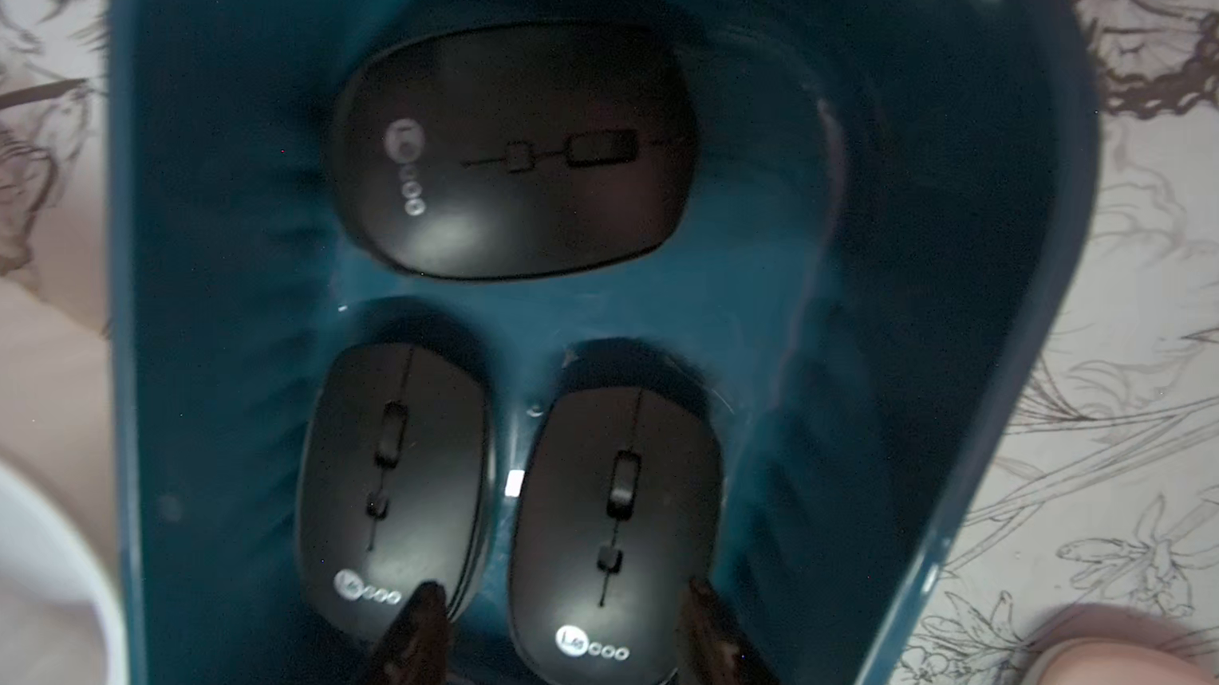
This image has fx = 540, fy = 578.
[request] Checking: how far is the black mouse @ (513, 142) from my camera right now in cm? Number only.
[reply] 12.5
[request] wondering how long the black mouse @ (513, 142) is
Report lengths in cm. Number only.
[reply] 9.1
